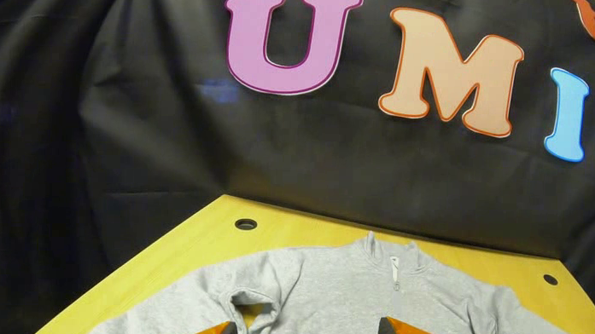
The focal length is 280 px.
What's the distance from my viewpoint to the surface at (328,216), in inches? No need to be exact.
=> 27 in
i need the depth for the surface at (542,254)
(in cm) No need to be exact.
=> 51 cm
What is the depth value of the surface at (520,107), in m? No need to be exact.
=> 0.45 m
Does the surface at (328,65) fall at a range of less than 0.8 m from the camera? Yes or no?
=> yes
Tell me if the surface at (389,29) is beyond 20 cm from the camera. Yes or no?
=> yes
